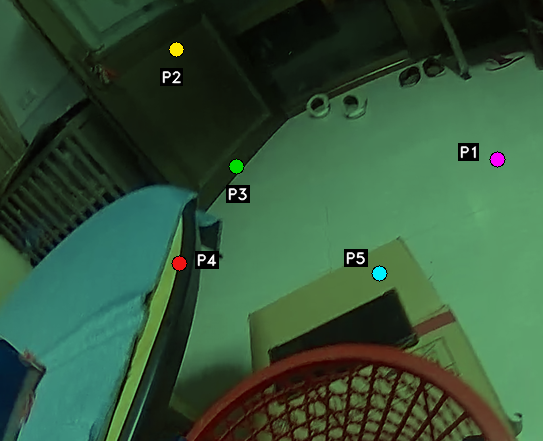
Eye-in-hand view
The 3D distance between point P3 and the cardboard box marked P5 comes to 196.3 centimetres.
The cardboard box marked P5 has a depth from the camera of 46.9 centimetres.
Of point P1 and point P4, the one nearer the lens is point P4.
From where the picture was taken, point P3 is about 236.8 centimetres away.
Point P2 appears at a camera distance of 208.7 centimetres.
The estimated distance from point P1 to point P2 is 167.0 centimetres.
